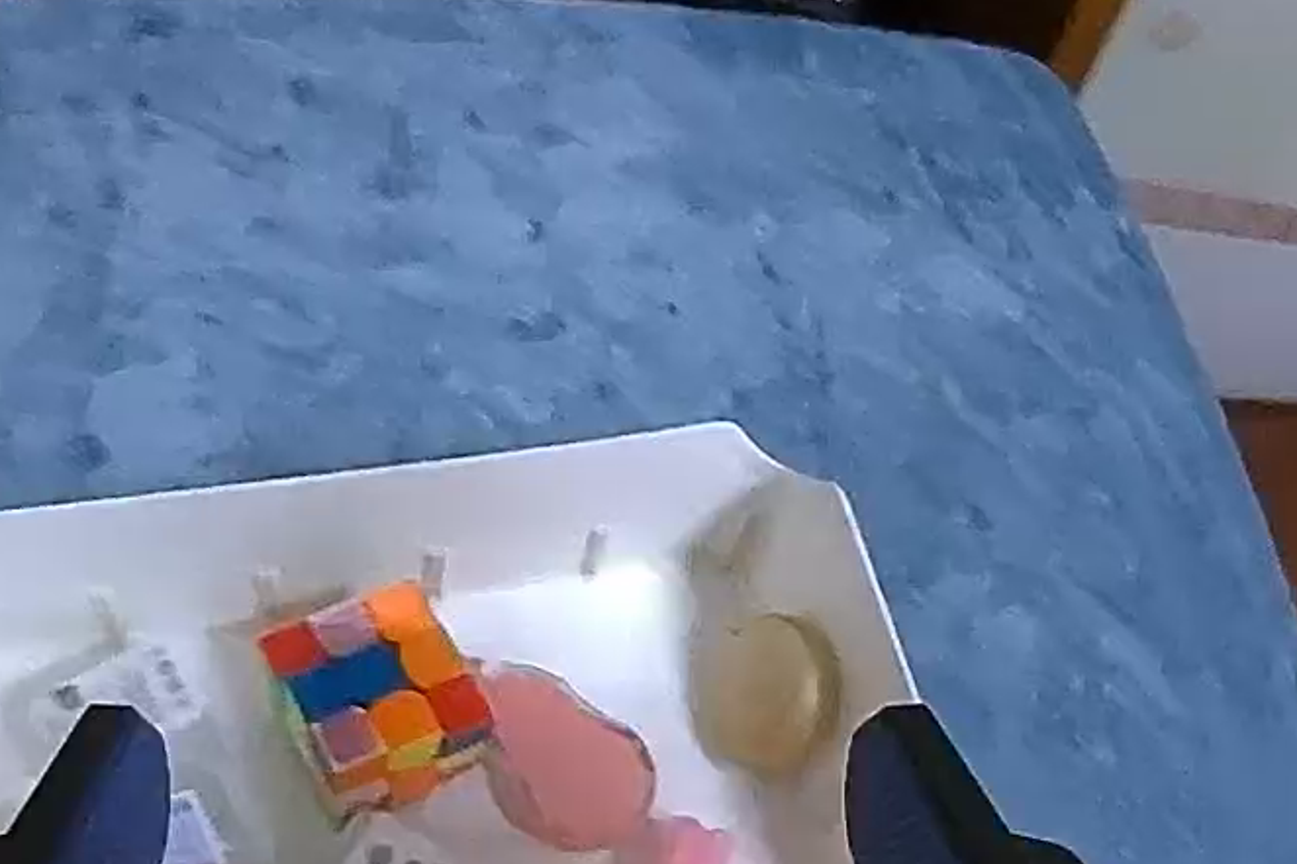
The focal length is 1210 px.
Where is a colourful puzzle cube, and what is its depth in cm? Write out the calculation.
Pixel: (377, 692)
Endpoints: (294, 734), (469, 666)
Apparent size = sqrt((469 - 294)**2 + (734 - 666)**2) = 188 px
Actual size ~ 5.8 cm
Depth = focal length * actual size / apparent size = 1210 * 5.8 / 188 = 37.3 cm
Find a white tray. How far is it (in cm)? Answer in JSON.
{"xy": [584, 559], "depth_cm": 44.1}
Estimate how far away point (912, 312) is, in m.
0.547
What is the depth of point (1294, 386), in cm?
140.3
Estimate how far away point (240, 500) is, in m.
0.367
